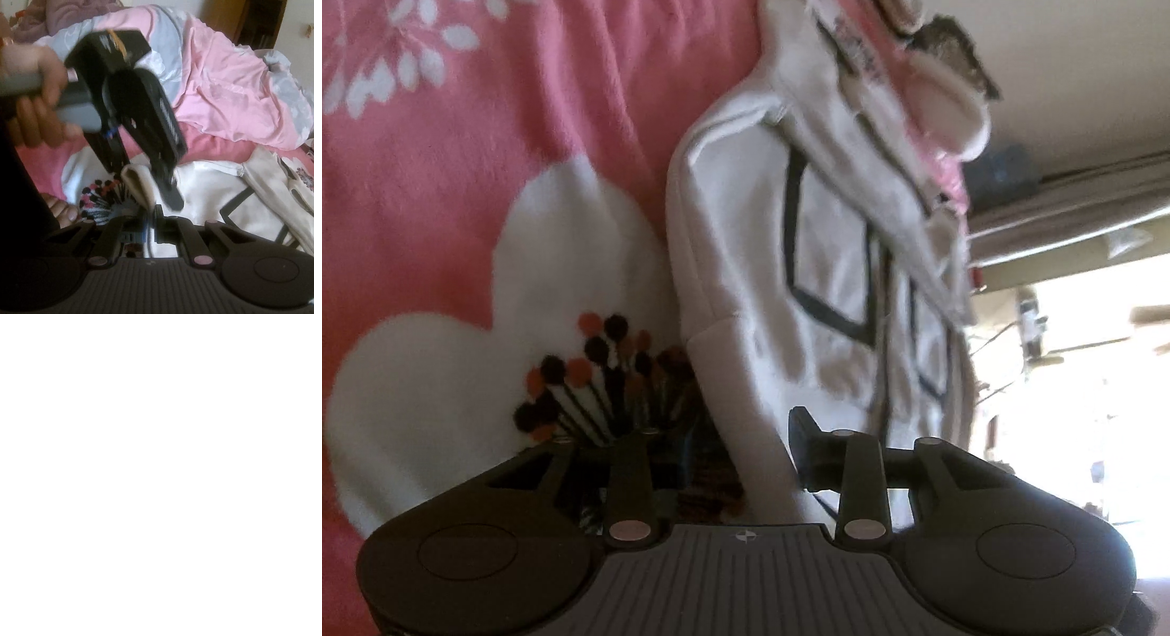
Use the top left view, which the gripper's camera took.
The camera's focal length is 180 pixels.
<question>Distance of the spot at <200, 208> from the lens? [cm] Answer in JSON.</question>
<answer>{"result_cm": 24.0}</answer>
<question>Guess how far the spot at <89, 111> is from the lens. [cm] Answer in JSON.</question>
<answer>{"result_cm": 13.8}</answer>
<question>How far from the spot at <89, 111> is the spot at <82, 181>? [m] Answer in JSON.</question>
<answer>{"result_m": 0.127}</answer>
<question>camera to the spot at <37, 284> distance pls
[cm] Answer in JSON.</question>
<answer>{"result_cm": 3.5}</answer>
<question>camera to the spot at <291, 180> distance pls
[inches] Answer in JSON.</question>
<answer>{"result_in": 14.3}</answer>
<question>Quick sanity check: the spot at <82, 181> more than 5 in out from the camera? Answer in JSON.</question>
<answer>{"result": true}</answer>
